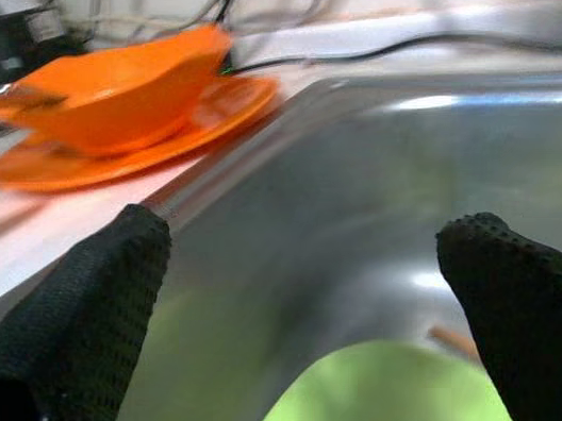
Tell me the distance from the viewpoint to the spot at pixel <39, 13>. 55.8 cm.
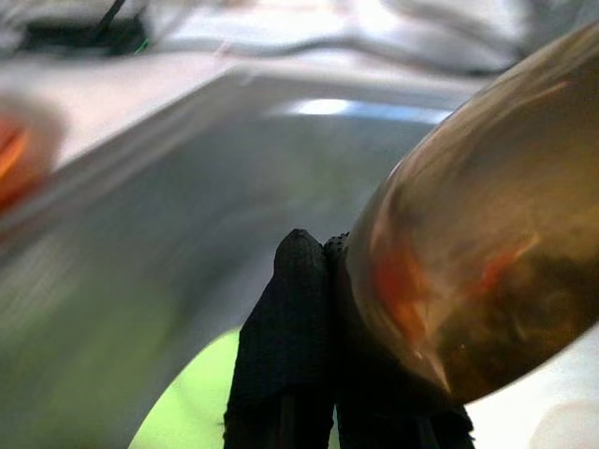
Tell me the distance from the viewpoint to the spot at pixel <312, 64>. 32.3 cm.
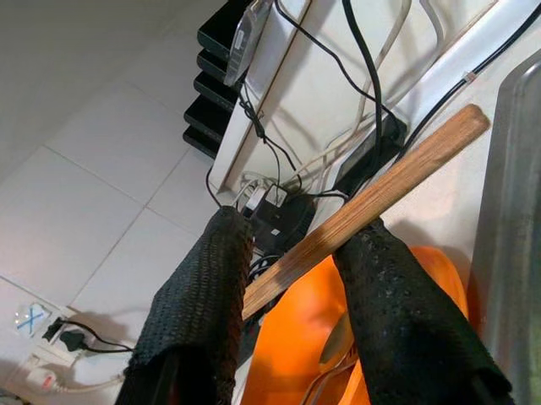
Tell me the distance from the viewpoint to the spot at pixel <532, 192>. 21.1 cm.
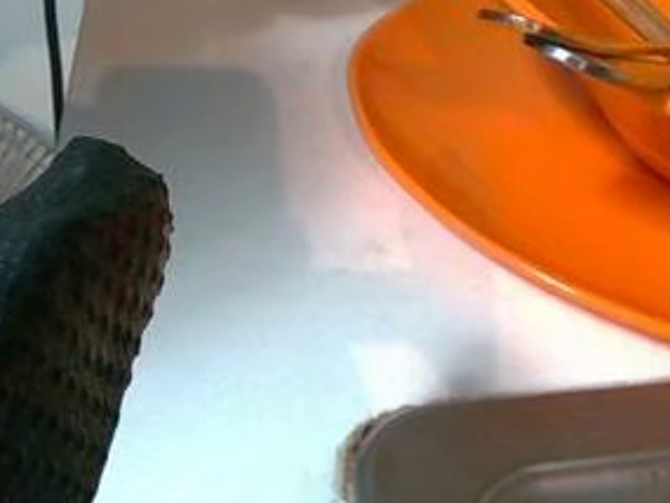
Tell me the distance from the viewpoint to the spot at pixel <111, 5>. 33.3 cm.
